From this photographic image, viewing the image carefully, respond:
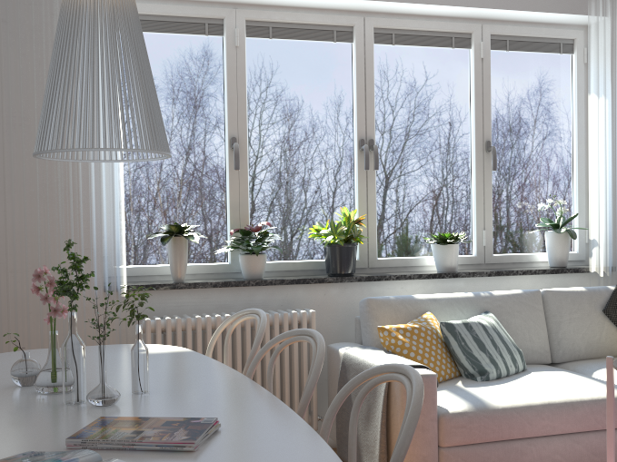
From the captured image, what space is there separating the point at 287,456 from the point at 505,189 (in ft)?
12.3

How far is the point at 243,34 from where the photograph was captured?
446 cm

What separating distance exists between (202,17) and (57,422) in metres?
3.03

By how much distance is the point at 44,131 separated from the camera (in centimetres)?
165

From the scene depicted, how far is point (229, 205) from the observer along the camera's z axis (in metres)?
4.44

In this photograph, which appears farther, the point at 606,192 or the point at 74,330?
the point at 606,192

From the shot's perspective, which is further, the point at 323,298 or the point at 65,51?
the point at 323,298

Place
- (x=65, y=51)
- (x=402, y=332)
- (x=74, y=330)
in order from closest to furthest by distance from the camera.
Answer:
(x=65, y=51) → (x=74, y=330) → (x=402, y=332)

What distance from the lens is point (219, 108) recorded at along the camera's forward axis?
4.46 meters

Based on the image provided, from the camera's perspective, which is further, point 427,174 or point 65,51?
point 427,174

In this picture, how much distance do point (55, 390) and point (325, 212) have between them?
2671mm

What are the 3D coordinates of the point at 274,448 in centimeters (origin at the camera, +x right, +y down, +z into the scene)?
(-7, 43, 159)

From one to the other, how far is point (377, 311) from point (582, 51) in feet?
7.54

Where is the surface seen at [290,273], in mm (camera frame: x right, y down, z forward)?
(-103, 242, 4551)

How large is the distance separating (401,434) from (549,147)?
3.91 metres

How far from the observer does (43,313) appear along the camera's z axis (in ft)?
12.7

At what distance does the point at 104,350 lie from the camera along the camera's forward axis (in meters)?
2.00

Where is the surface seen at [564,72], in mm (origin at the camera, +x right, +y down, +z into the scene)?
(1615, -1002, 5120)

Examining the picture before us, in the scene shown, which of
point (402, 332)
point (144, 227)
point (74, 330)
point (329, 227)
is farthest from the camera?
point (329, 227)

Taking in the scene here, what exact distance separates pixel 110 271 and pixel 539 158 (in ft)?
9.00

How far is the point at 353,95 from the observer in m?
4.69

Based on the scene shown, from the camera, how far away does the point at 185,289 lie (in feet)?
13.5

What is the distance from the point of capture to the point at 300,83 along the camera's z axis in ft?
15.1
